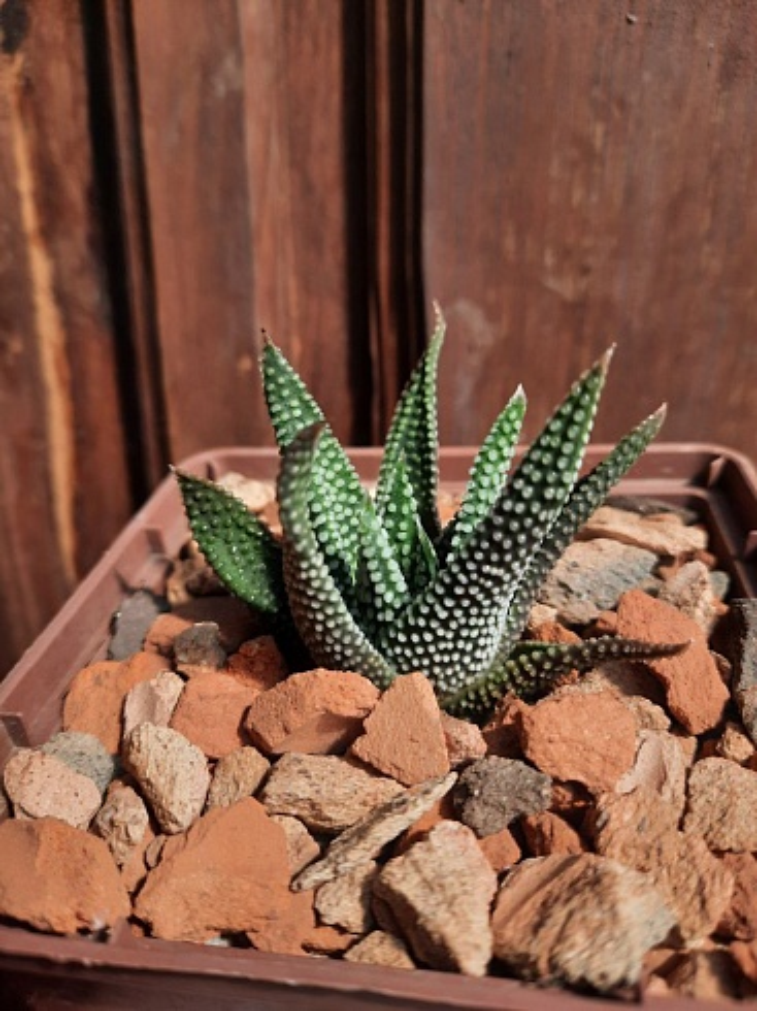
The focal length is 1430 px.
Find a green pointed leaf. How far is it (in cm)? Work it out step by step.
Pixel: (498, 553)
Opposite edges: (428, 673), (605, 355)
Apparent size = √((605 - 428)² + (673 - 355)²) = 364 px
Physical size ≈ 4.5 cm
Distance = focal length · physical size / apparent size = 1430 · 4.5 / 364 = 17.7 cm
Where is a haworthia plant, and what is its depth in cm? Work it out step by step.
Pixel: (405, 549)
Opposite edges: (190, 525), (681, 644)
Apparent size = √((681 - 190)² + (644 - 525)²) = 505 px
Physical size ≈ 6.7 cm
Distance = focal length · physical size / apparent size = 1430 · 6.7 / 505 = 19.0 cm
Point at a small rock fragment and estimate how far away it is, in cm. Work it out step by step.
Pixel: (576, 919)
Opposite edges: (491, 919), (673, 925)
Apparent size = √((673 - 491)² + (925 - 919)²) = 182 px
Physical size ≈ 2.0 cm
Distance = focal length · physical size / apparent size = 1430 · 2.0 / 182 = 15.7 cm
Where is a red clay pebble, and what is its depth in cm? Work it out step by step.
Pixel: (217, 877)
Opposite edges: (149, 925), (281, 832)
Apparent size = √((281 - 149)² + (925 - 832)²) = 161 px
Physical size ≈ 1.9 cm
Distance = focal length · physical size / apparent size = 1430 · 1.9 / 161 = 16.9 cm
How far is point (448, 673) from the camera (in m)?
0.192
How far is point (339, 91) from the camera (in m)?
0.243
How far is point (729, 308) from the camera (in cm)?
25.2
